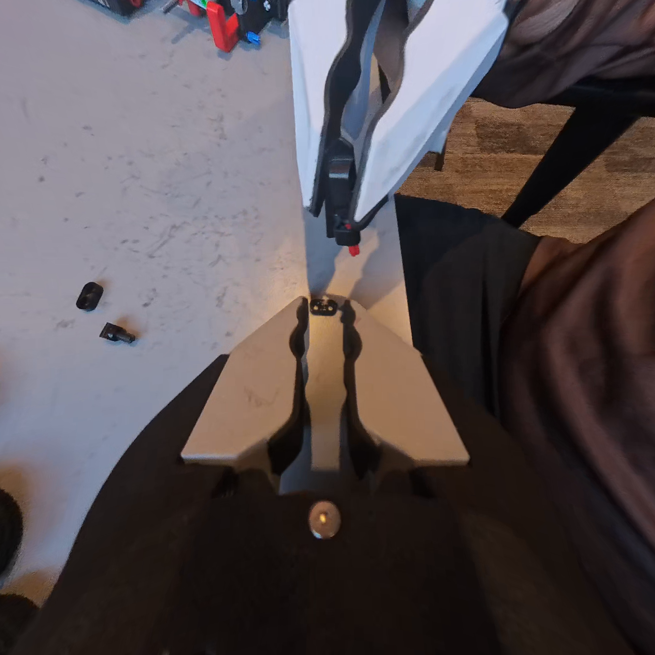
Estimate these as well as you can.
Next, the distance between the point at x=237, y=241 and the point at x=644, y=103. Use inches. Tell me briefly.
approx 13.0 inches

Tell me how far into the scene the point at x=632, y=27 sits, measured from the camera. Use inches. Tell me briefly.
Close to 6.2 inches.

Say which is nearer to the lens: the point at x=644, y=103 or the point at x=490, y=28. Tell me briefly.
The point at x=490, y=28.

